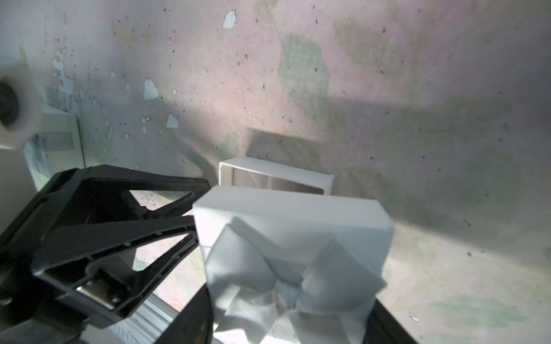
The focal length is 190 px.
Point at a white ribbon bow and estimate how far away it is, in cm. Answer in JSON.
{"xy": [335, 294], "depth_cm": 6.4}
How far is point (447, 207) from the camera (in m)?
0.112
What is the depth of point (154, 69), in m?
0.173
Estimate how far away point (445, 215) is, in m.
0.113
